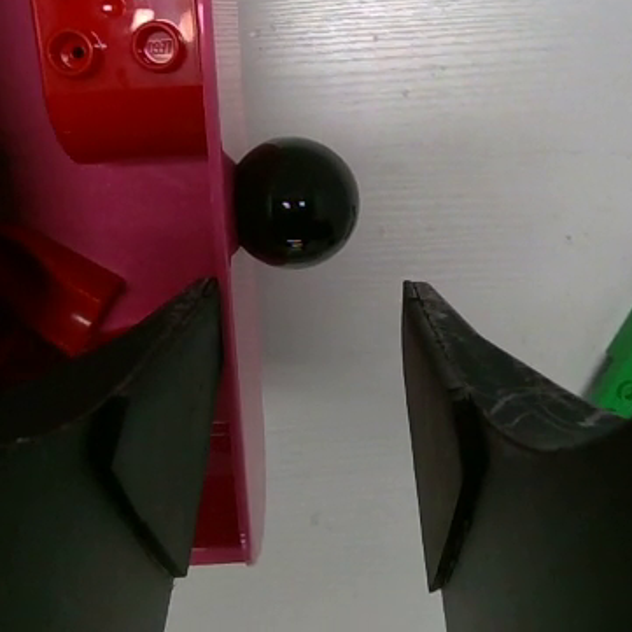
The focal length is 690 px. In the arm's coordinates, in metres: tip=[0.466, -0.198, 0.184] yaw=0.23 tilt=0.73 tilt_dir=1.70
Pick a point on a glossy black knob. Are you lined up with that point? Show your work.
Glossy black knob: at (293, 186)
Going straight down, the gripper lands at: (309, 275)
Gap right in the picture ≈ -0.004 m
Gap up in the picture ≈ 0.022 m
Picture right, in the arm's axes = (cos(yaw), sin(yaw)) = (cos(0.23), sin(0.23)) = (0.974, 0.228)
Picture up, in the arm's axes = (-sin(yaw), cos(yaw)) = (-0.228, 0.974)
Move = gap right * picture right + gap up * picture up = -0.004 * (0.974, 0.228) + 0.022 * (-0.228, 0.974) = (-0.009, 0.021) m
Goal = tip + move = (0.466, -0.198) + (-0.009, 0.021) = (0.457, -0.177) m
Distance to move = sqrt((-0.009)^2 + 0.021^2) = 0.023 m
Lined up (within 0.02 m)? 0.023 >= 0.02, so no
